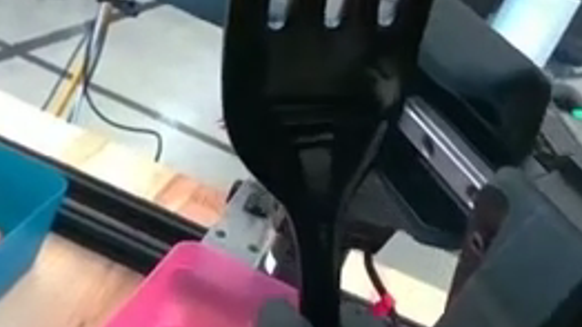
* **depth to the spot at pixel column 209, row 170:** 103.5 inches
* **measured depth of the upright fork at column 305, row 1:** 3.8 inches
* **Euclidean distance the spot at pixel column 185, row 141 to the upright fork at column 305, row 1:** 105.9 inches
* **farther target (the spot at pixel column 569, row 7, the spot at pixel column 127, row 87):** The spot at pixel column 127, row 87
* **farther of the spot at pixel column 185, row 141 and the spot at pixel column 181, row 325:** The spot at pixel column 185, row 141
